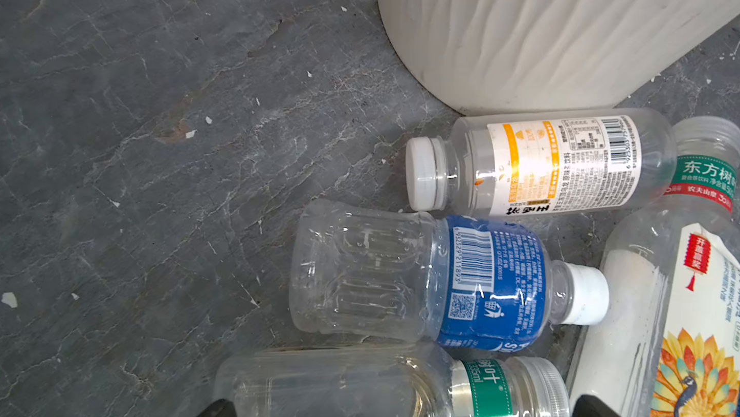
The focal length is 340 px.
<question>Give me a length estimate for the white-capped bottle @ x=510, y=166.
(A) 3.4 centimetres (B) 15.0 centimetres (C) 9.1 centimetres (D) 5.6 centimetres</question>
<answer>(B) 15.0 centimetres</answer>
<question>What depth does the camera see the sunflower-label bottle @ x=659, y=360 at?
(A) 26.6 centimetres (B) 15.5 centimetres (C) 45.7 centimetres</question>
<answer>(B) 15.5 centimetres</answer>
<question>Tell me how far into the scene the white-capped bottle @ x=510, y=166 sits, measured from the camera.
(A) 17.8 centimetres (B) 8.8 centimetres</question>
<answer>(A) 17.8 centimetres</answer>
